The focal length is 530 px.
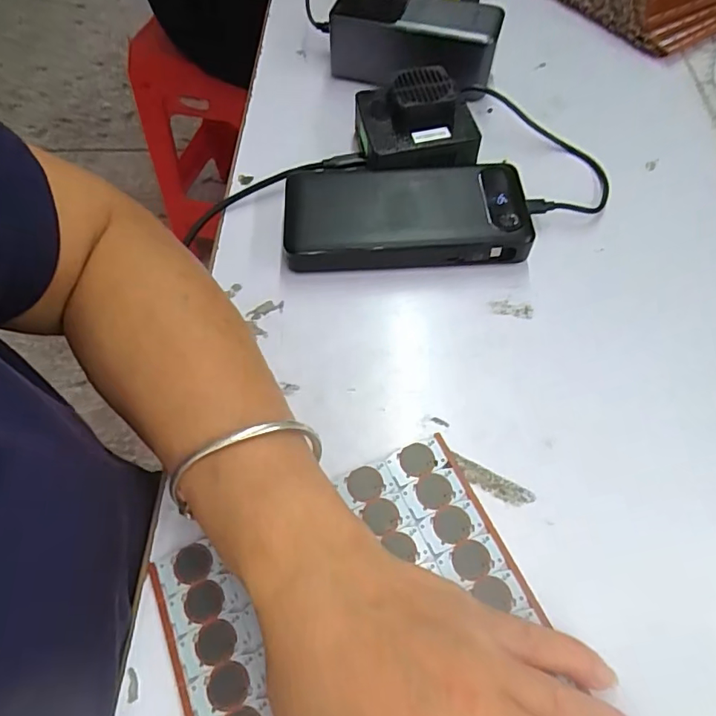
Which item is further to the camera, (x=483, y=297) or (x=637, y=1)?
(x=637, y=1)

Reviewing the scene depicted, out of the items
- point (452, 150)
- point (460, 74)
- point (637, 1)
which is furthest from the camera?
point (637, 1)

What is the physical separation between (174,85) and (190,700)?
0.992 meters

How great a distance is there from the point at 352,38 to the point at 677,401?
36.0 cm

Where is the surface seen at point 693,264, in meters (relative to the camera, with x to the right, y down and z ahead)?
(0.232, -0.065, 0.364)

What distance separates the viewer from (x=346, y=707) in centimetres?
18.6

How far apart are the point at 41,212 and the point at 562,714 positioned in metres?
0.294

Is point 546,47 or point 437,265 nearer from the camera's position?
point 437,265

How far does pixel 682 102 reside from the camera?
0.440 metres

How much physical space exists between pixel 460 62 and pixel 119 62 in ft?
5.629

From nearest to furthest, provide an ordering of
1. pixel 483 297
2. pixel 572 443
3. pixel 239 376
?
pixel 239 376 < pixel 572 443 < pixel 483 297

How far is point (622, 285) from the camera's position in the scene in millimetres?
349

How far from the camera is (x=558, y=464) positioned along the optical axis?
280 mm

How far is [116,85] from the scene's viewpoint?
160.3 centimetres

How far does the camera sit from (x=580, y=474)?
0.909 ft

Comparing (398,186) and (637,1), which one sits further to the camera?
(637,1)

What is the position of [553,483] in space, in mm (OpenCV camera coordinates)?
(102, 65, 273)

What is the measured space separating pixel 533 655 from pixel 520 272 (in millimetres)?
222

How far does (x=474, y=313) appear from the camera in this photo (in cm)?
32.8

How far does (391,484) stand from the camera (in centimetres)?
27.0

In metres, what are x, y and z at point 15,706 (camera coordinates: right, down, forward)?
(-0.112, 0.114, 0.172)

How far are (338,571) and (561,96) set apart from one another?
42.7 centimetres

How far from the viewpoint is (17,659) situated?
0.173 m
